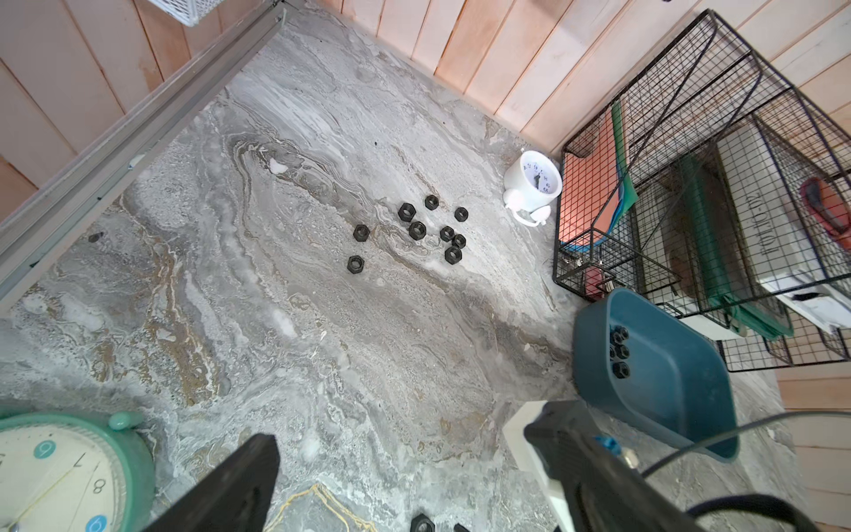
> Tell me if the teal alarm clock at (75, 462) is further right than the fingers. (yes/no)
no
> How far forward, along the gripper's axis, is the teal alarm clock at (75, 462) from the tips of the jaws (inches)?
2.3in forward.
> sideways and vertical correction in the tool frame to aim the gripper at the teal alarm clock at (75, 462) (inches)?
8.8in left and 4.0in down.
